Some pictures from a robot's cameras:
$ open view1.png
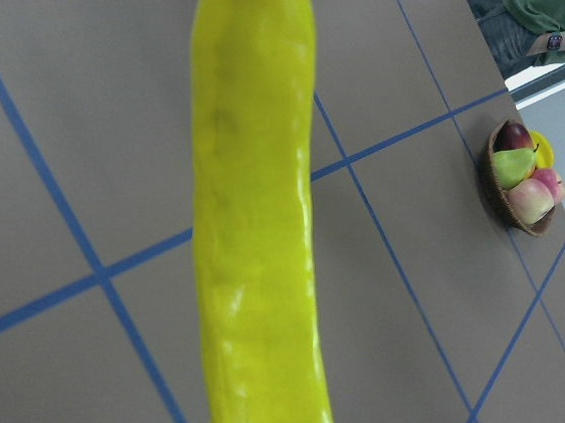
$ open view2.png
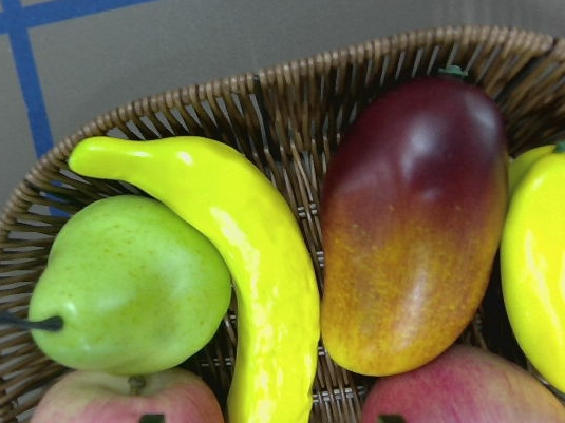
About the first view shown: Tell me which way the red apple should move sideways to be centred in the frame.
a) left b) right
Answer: a)
